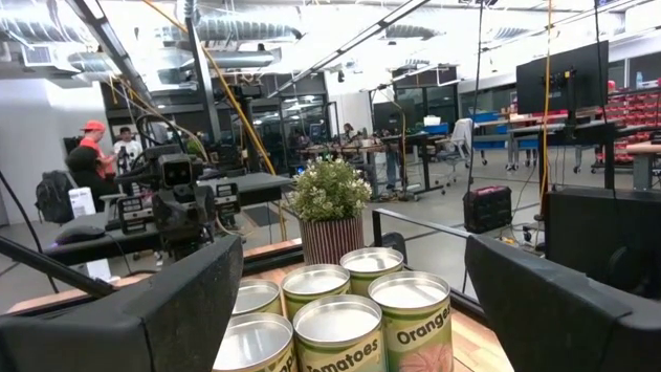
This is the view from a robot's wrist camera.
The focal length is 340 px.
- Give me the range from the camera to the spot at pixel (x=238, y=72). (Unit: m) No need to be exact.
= 4.85
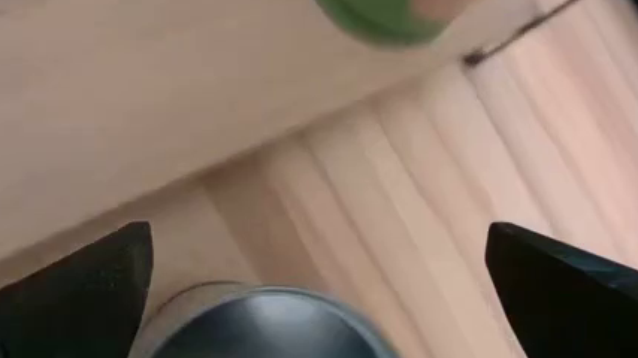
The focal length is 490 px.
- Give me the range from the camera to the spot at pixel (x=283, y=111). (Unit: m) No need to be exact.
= 0.16
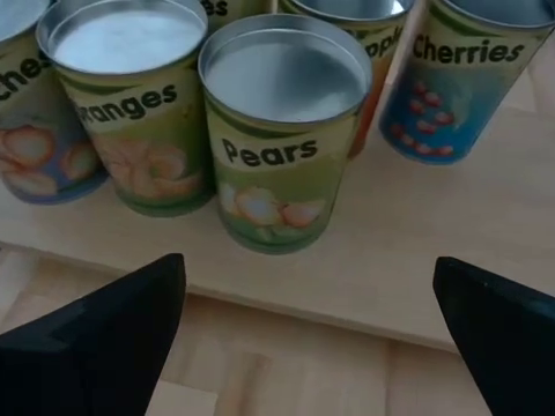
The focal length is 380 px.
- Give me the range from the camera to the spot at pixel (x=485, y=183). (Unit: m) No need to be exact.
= 0.25
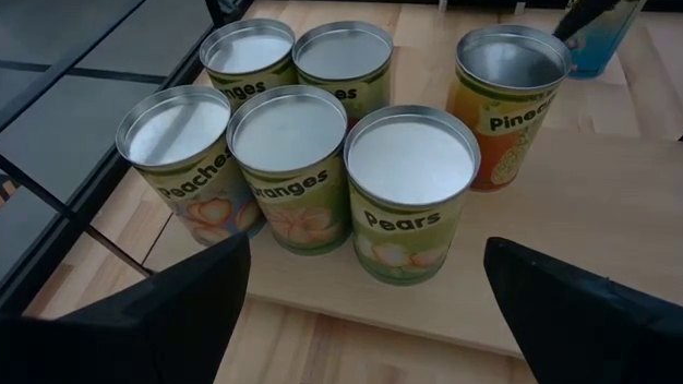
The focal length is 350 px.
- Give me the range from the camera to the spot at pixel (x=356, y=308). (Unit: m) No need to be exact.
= 0.23
